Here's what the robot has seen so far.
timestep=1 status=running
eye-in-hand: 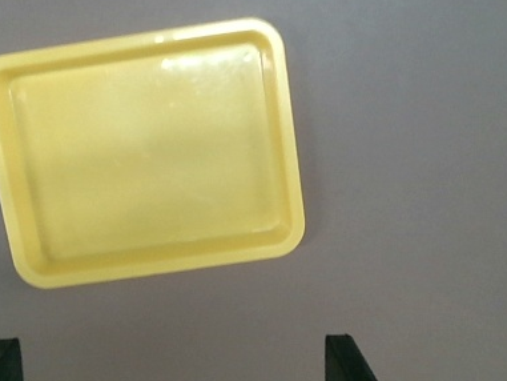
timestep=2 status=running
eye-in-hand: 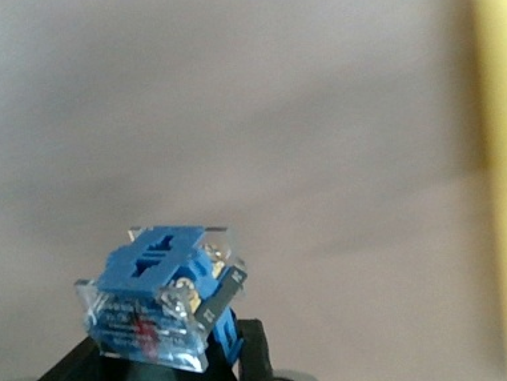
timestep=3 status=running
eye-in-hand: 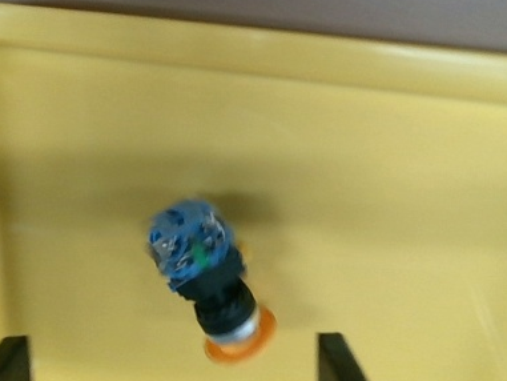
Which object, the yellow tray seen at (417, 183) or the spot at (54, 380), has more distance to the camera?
That's the spot at (54, 380).

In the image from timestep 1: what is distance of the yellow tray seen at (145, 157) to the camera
About 58.0 centimeters from the camera.

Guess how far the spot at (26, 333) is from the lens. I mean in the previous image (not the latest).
28.0 centimeters or so.

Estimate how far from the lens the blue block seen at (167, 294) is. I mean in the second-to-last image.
I'd say 11.6 centimeters.

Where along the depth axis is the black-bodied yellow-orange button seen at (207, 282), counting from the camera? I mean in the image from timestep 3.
About 22.5 centimeters.

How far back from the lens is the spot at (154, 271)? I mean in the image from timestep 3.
Around 27.5 centimeters.

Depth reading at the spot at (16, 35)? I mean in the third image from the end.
It's roughly 53.7 centimeters from the lens.

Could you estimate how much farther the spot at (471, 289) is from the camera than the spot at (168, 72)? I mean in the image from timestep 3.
Close to 3.5 centimeters.

